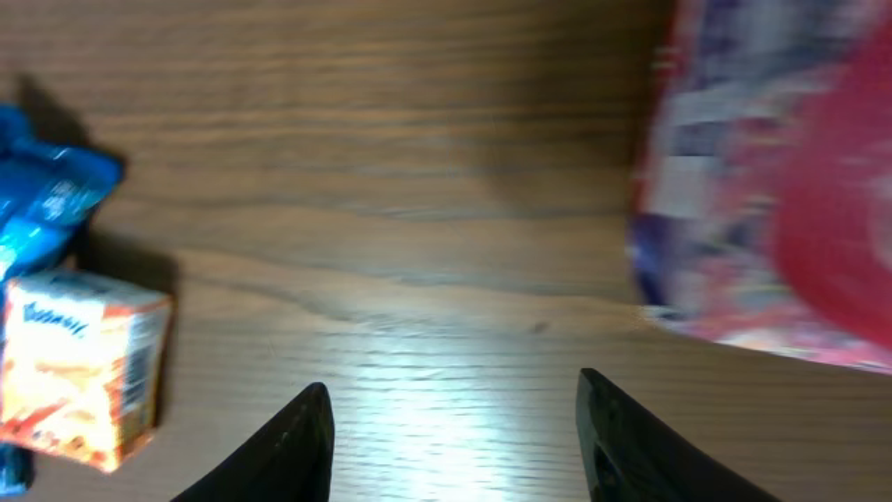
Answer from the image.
Query: Going from the bottom of the image toward the top, which do you get to later: the orange packet at pixel <85, 321> or the blue packet at pixel <57, 179>?
Result: the blue packet
Query: When the gripper slides sideways to push the blue packet at pixel <57, 179>, which side of the gripper leads, right or left, from the camera's view?
Result: left
